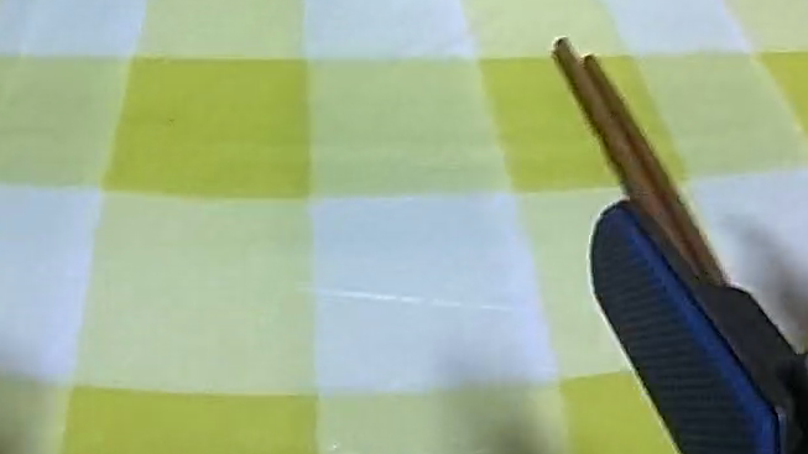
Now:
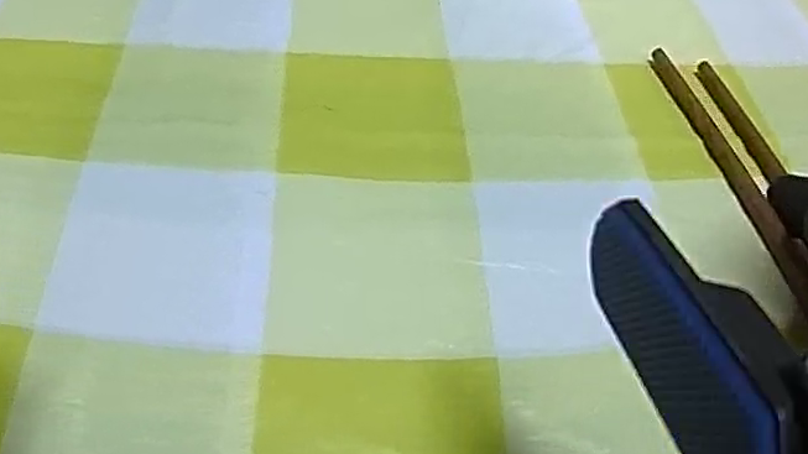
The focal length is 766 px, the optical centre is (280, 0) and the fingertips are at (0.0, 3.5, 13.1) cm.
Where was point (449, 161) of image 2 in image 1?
[288, 177]
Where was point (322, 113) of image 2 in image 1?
[161, 125]
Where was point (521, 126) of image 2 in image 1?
[376, 136]
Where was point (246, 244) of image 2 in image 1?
[70, 268]
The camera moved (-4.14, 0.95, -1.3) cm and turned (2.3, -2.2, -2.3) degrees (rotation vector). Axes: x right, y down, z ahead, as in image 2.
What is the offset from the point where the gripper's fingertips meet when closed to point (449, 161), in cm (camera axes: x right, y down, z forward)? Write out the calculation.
Same point in image 1: (288, 177)
Lens distortion: small
Without the rotation = (288, 177) rotated by (-2.3, 2.2, 2.3) degrees = (310, 211)
Shift in x = 310 - 449 = -139 px
Pixels from centre = 310 - 280 = 30 px
Depth = (focal length * move right - pixels from centre * move ahead) / shift = (766 * (-4.14) - 30 * (-1.3)) / (-139) = (-3171.24 - (-39)) / (-139) = -3132.24 / (-139) = 22.5 cm
Right of the camera: about 5.1 cm
Down from the camera: about 4.9 cm
Offset = (right, down, depth) - fingertips = (5.1, 4.9, 22.5) - (0.0, 3.5, 13.1) = (5.1, 1.4, 9.4) cm
Is that point where the fingertips would close? no
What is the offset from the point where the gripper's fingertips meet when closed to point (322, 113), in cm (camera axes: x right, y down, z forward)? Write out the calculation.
Same point in image 1: (161, 125)
Lens distortion: small
Without the rotation = (161, 125) rotated by (-2.3, 2.2, 2.3) degrees = (185, 152)
Shift in x = 185 - 322 = -137 px
Pixels from centre = 185 - 280 = -95 px
Depth = (focal length * move right - pixels from centre * move ahead) / shift = (766 * (-4.14) - (-95) * (-1.3)) / (-137) = (-3171.24 - 123.5) / (-137) = -3294.74 / (-137) = 24.0 cm
Right of the camera = (x - centre x) * depth / focal length = (322 - 280) * 24.0 / 766 = 1.3 cm
Down from the camera = (y - centre y) * depth / focal length = (113 - 0) * 24.0 / 766 = 3.5 cm
Offset = (right, down, depth) - fingertips = (1.3, 3.5, 24.0) - (0.0, 3.5, 13.1) = (1.3, 0.0, 10.9) cm
Is that point where the fingertips would close? no
